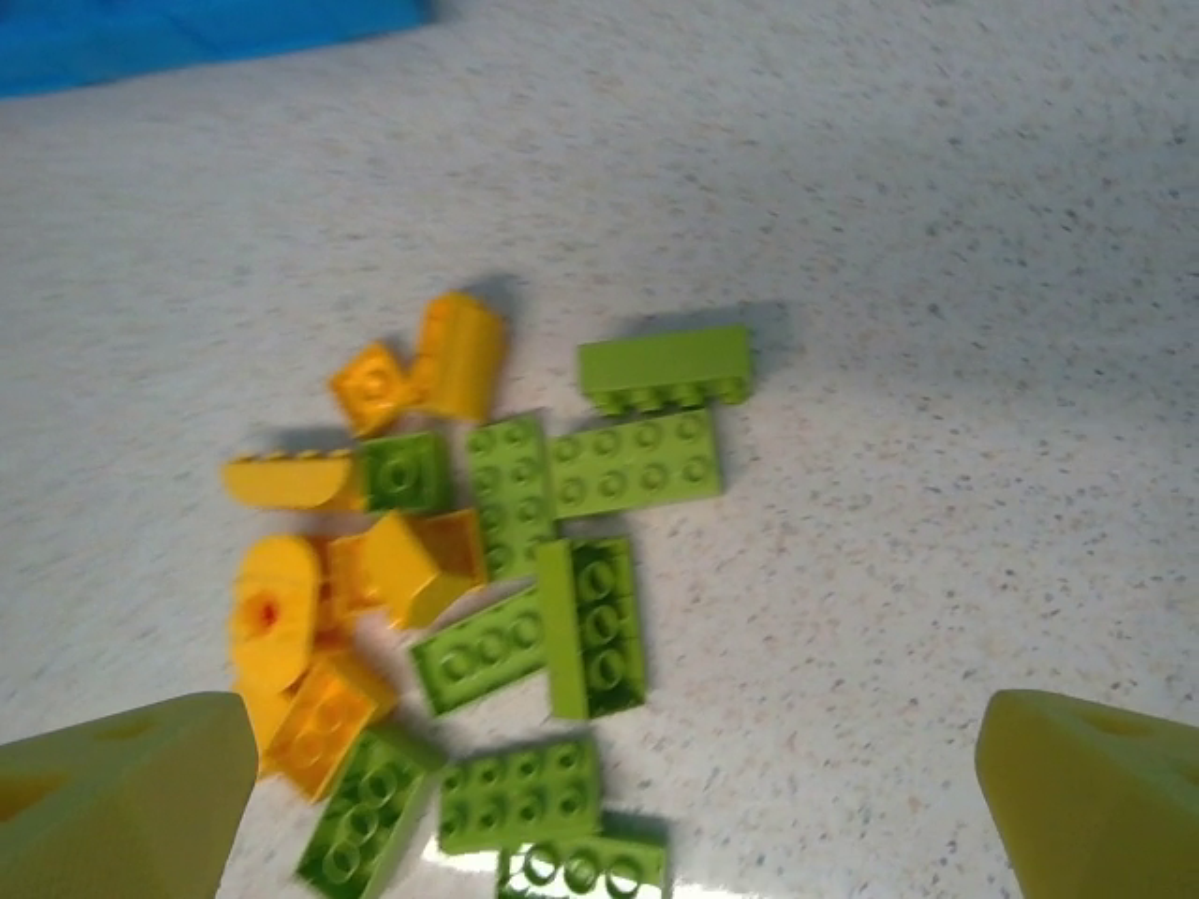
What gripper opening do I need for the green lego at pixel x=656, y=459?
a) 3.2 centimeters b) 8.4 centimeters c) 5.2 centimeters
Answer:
a
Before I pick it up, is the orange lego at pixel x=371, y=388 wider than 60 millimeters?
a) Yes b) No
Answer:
b
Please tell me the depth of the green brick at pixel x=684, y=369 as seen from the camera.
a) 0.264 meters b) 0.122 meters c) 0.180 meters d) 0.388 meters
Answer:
a
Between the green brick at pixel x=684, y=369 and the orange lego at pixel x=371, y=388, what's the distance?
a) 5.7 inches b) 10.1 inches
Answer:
a
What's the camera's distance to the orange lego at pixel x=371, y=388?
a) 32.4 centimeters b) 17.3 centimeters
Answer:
a
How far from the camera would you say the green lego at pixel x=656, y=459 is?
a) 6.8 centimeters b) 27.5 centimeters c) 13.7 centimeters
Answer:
b
